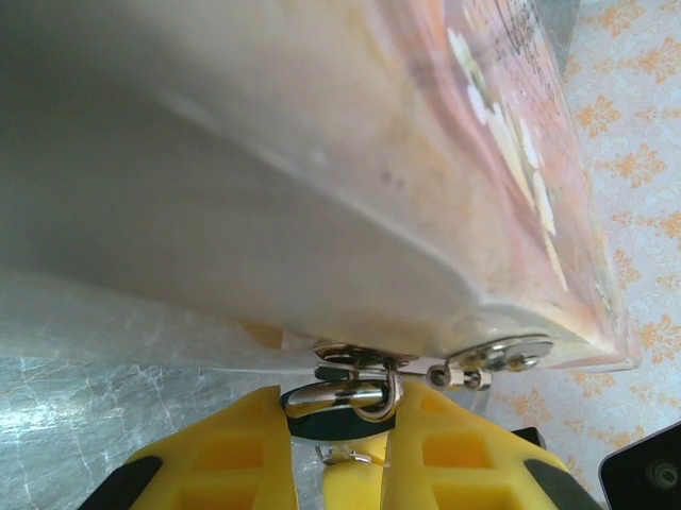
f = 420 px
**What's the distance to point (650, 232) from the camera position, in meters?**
0.530 m

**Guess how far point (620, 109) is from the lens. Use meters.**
0.568 m

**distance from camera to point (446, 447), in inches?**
2.8 in

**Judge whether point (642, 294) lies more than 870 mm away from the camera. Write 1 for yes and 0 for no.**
0

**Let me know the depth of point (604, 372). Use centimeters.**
54.2 cm

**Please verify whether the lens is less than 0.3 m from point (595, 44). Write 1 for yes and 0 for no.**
0

